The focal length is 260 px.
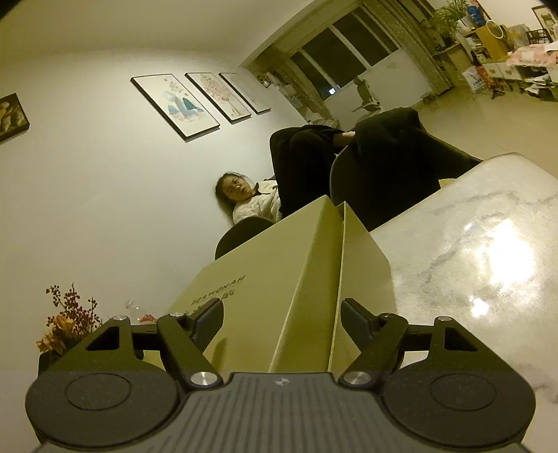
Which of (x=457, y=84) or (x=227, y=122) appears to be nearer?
(x=227, y=122)

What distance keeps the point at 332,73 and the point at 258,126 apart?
256.0 cm

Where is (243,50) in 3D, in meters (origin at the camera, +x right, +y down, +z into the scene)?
(-0.520, -2.671, 2.916)

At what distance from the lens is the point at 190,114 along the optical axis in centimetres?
170.8

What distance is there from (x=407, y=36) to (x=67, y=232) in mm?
5027

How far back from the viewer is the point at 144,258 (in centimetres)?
100.3

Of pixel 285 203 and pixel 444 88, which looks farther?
pixel 444 88

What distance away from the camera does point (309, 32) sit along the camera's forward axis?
3.484 m

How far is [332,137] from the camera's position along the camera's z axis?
3.468 feet

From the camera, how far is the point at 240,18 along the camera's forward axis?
2.293m

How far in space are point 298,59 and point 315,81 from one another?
51.5 cm

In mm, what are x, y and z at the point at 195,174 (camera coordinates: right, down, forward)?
(-511, -399, 1476)

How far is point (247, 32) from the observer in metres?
2.693

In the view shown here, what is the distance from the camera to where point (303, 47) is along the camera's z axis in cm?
373.5

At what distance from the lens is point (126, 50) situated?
145.3 cm

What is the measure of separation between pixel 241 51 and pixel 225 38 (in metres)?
0.429

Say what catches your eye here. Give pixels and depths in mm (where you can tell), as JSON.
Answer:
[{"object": "person", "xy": [254, 201], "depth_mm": 1439}, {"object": "marble table", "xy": [488, 244], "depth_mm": 235}, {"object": "dark chair", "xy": [383, 175], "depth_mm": 709}, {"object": "lid", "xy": [250, 289]}]

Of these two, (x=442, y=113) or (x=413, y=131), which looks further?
(x=442, y=113)
